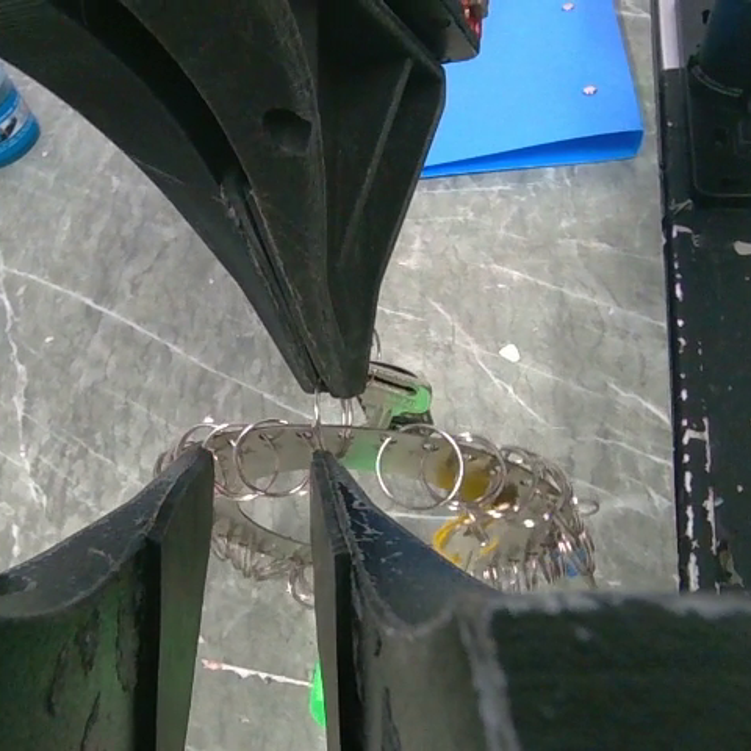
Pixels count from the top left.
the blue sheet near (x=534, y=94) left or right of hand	right
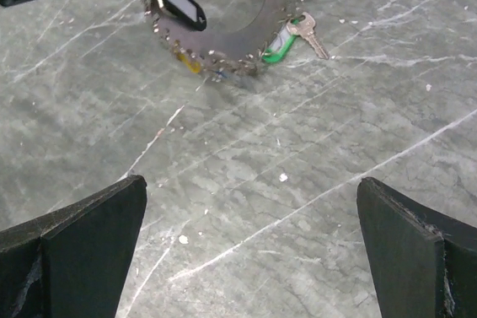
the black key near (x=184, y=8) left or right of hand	left
